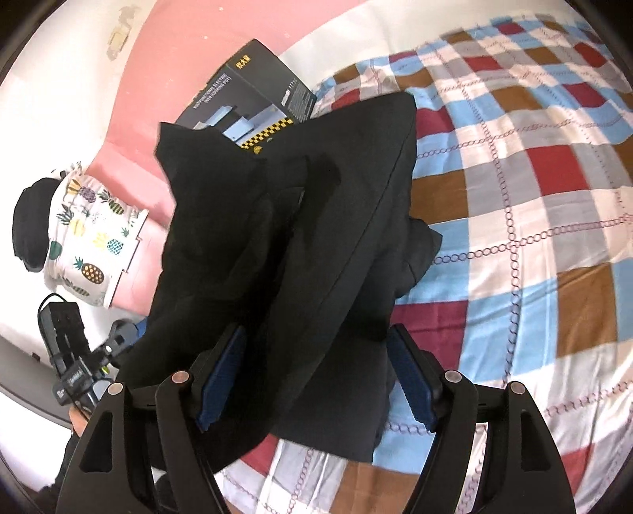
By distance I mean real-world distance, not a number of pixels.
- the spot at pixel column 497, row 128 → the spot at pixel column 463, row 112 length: 6 cm.
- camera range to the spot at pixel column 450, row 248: 18 cm.
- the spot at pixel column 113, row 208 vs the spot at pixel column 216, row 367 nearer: The spot at pixel column 216, row 367.
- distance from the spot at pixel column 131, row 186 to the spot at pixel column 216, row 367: 130 cm.
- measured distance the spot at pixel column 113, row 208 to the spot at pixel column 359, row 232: 96 cm.
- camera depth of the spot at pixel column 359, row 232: 12 cm.
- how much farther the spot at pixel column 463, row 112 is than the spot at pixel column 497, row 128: 4 cm.
